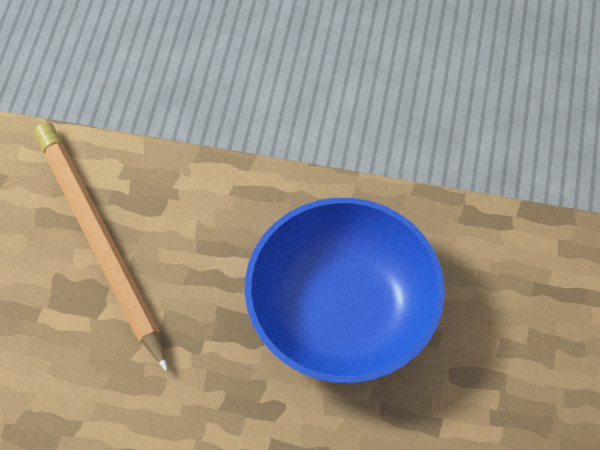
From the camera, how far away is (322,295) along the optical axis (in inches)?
19.13

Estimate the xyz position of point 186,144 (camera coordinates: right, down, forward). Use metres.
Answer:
(-0.058, -0.041, 0.526)

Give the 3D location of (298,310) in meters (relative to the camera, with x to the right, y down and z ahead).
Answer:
(-0.001, 0.040, 0.483)

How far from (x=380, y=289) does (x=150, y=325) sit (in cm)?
10.8

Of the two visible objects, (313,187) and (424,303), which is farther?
(313,187)

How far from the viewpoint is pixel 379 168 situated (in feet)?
5.116

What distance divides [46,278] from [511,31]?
130.3 centimetres

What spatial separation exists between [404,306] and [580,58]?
1.265 meters

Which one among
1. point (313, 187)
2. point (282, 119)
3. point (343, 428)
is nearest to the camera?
point (343, 428)

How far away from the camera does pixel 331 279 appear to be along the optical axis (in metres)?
0.490

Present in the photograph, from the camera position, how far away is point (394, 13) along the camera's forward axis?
5.524 feet

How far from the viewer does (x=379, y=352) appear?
0.471 metres

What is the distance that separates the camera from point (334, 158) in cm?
156.7

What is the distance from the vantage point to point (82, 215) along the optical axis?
49.8 cm

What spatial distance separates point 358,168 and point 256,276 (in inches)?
43.32

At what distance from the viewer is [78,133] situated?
0.530 meters

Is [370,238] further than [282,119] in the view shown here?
No
